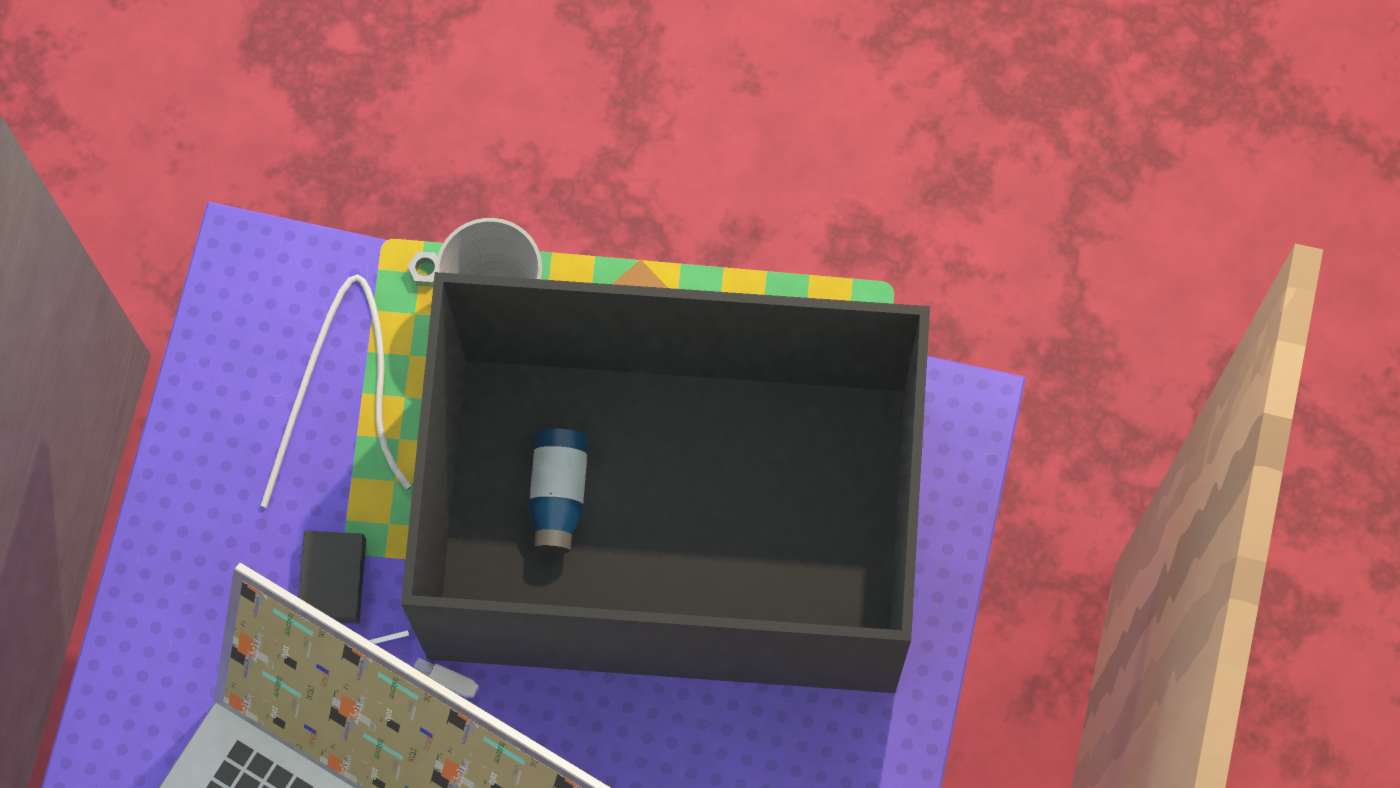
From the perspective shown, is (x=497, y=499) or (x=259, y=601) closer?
(x=259, y=601)

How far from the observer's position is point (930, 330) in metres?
3.258

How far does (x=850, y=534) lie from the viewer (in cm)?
256.0

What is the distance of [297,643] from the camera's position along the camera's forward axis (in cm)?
238.5

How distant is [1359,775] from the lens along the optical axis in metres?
3.130

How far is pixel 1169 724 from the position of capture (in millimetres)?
2330

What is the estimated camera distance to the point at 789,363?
8.328 feet

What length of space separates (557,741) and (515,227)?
0.417m

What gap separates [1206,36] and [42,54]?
4.086 feet

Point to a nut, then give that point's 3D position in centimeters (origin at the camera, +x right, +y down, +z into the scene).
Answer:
[419,261], at (-23.5, -11.1, 262.0)

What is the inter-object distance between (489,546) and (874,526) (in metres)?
0.316

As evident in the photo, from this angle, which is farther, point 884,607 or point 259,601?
point 884,607

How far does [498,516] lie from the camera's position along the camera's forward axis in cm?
256.6

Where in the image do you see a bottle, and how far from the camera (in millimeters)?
(557, 487), 2528 millimeters

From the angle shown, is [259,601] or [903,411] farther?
[903,411]

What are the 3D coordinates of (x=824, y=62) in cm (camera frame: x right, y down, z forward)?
(13.3, -35.4, 333.9)

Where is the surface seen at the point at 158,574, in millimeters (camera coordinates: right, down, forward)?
(-443, 148, 2558)

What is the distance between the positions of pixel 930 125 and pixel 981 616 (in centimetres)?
53.2

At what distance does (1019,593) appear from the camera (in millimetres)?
3182
